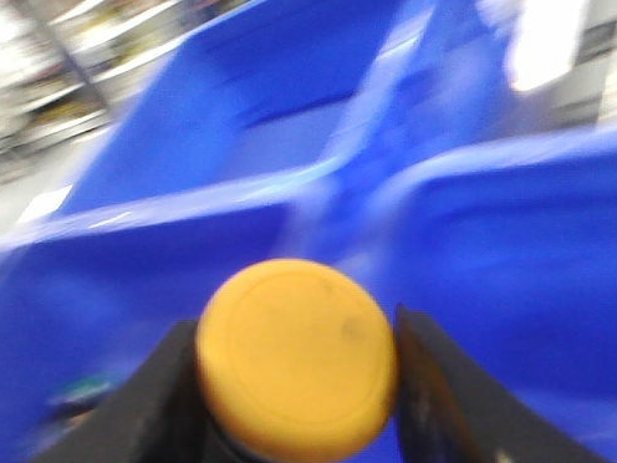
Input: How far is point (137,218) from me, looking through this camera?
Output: ~0.532 m
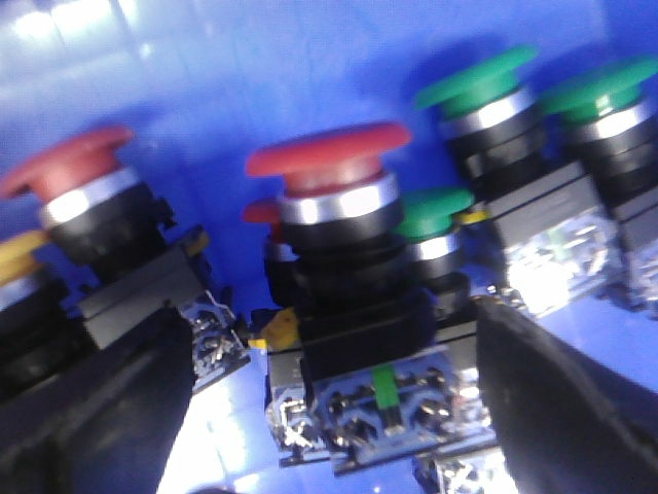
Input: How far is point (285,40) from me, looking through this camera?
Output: ~0.169 m
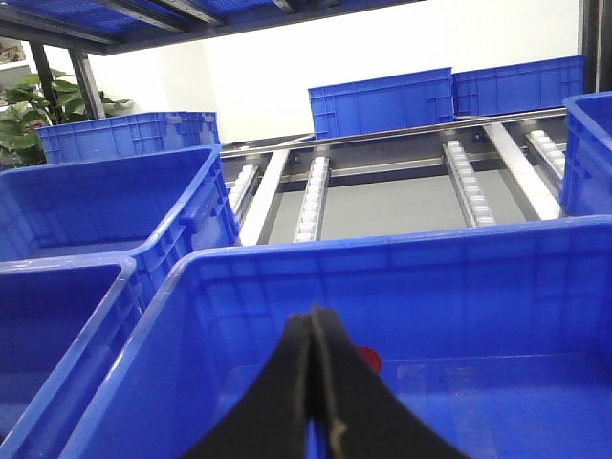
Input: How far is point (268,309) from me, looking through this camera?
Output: ~0.510 m
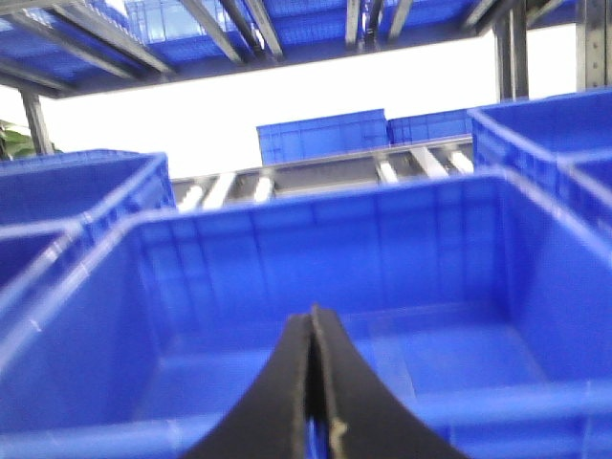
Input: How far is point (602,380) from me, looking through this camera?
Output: ~0.342 m
